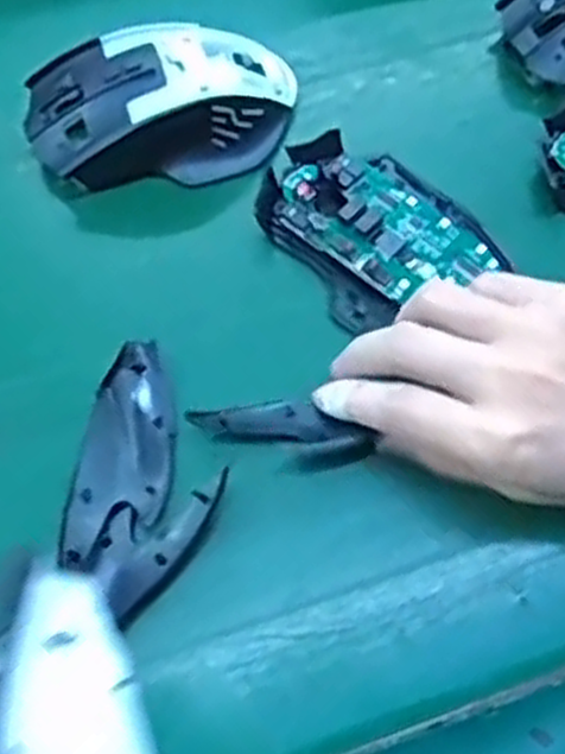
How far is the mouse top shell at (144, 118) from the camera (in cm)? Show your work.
Opposite edges: (26, 110), (298, 98)
Physical span ~ 11.7 cm
Span in pixels = sqrt((298 - 26)**2 + (110 - 98)**2) = 272 px
Focal length ~ 940 px
Depth = focal length * physical span / span in pixels = 940 * 11.7 / 272 = 40.4 cm
